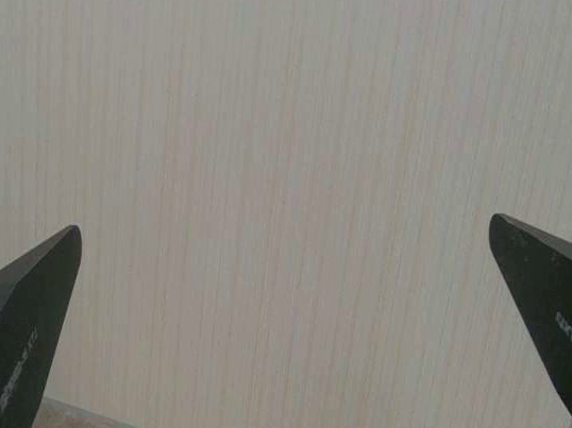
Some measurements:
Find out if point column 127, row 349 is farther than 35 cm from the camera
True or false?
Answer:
true
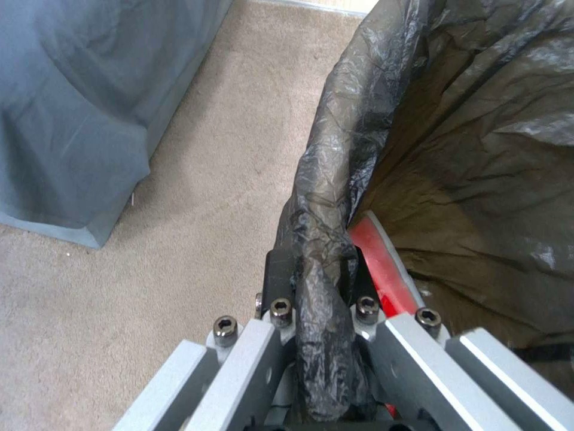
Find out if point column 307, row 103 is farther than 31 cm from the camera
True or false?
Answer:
true
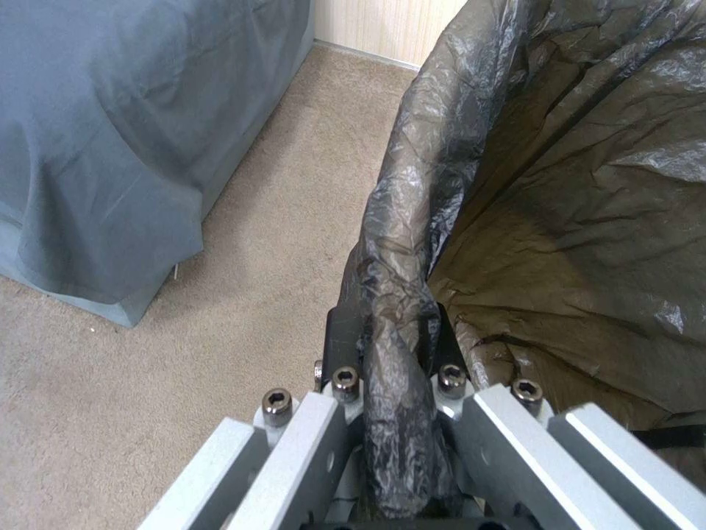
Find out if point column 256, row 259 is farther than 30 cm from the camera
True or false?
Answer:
true
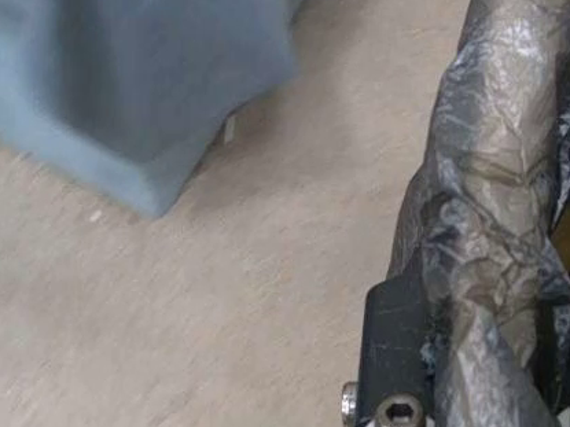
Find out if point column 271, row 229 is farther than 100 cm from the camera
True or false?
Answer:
false
